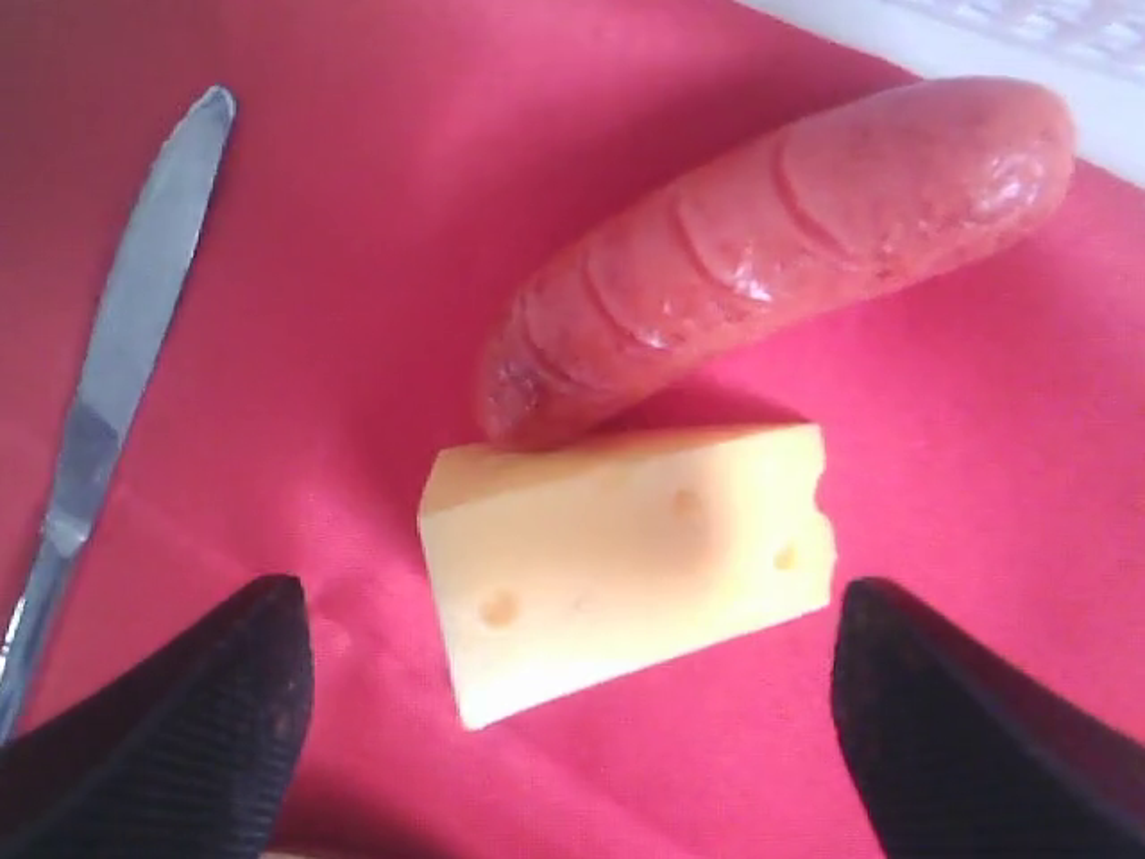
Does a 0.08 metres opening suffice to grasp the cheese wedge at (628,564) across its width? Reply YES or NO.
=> YES
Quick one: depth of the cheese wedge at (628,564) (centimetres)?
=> About 14 centimetres
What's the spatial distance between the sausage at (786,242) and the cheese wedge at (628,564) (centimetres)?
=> About 5 centimetres
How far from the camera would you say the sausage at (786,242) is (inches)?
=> About 5 inches
